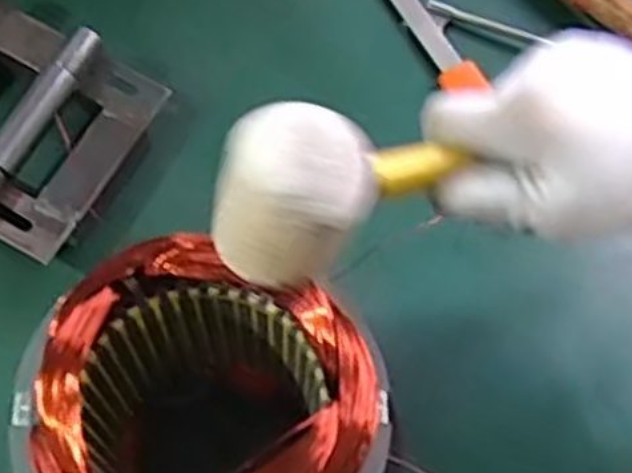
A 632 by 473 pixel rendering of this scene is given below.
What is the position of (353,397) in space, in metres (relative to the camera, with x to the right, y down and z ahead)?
(0.015, 0.067, 0.374)

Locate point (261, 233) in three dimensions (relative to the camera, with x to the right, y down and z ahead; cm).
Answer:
(-1.9, -0.1, 32.1)

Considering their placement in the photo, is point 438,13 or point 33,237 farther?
point 438,13

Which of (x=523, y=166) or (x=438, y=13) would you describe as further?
(x=438, y=13)

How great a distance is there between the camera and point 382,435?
14.82 inches

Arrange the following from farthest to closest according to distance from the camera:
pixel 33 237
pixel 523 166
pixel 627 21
pixel 627 21 > pixel 33 237 > pixel 523 166

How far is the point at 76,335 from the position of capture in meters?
0.373

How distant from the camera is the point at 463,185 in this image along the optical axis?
35.8 cm

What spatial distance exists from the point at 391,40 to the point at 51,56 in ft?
0.747

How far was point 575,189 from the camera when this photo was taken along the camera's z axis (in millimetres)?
348

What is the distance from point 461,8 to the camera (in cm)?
63.8

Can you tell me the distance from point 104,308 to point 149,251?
0.099ft

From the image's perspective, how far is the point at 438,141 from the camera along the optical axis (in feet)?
1.201

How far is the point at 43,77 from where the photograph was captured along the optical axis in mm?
561

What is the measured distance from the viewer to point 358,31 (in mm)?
631

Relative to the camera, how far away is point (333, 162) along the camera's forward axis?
31.2cm

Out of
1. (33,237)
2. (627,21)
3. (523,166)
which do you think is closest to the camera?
(523,166)

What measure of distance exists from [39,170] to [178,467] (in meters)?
0.214

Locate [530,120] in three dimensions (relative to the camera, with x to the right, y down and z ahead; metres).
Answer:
(0.080, -0.043, 0.343)

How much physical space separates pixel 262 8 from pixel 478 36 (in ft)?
0.498

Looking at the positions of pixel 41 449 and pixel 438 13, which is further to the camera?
pixel 438 13

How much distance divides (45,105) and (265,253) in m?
0.276

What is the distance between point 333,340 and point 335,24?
0.323m
